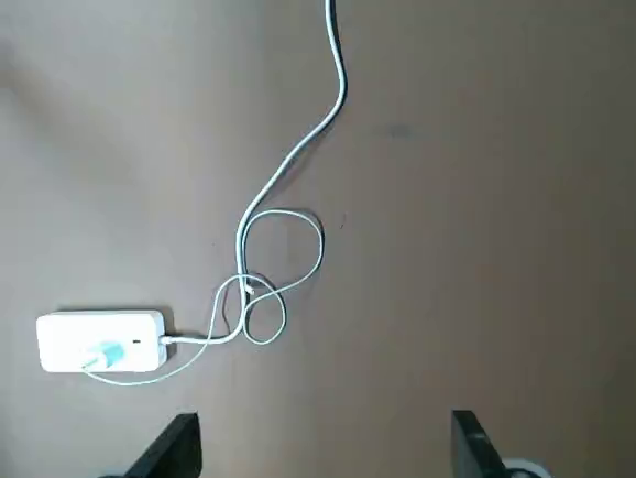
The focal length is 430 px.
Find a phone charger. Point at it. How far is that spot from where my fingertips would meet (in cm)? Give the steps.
Where the fingertips would meet: pixel (330, 415), depth ≈ 15.6 cm
Phone charger: pixel (96, 340), depth ≈ 62.7 cm
Forward = object depth - fingertip depth = 62.7 - 15.6 = 47.1 cm
Right of the fingertips ≈ -37.3 cm
Down from the fingertips ≈ 5.6 cm
Distance = √(forward² + right² + down²) = √(47.1² + (-37.3)² + 5.6²) = 60.3 cm
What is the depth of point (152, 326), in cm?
62.0
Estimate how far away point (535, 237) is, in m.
0.61
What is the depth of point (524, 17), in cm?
57.1
